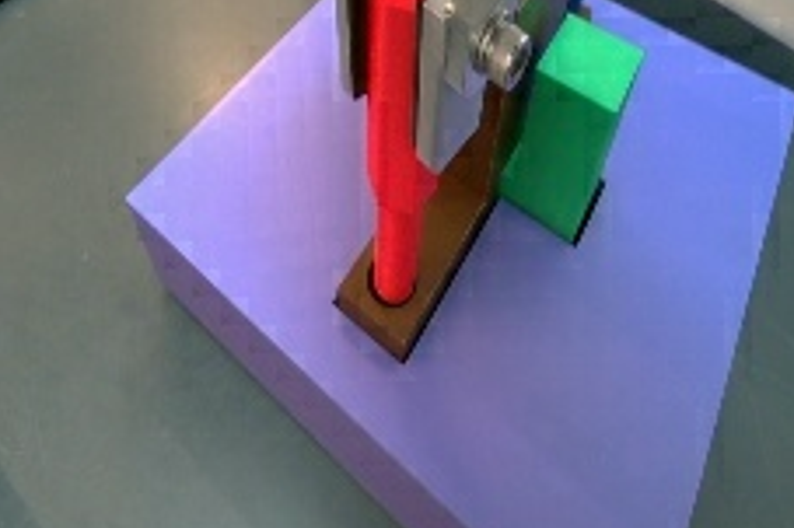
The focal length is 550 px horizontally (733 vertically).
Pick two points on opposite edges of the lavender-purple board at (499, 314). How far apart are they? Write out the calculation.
Real span: about 24.4 cm
Edge pixels: (348, 466), (743, 71)
Apparent span = sqrt((743 - 348)^2 + (466 - 71)^2) = 559 px
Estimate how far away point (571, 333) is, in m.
0.206
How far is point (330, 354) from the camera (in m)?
0.202
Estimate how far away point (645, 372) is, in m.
0.198
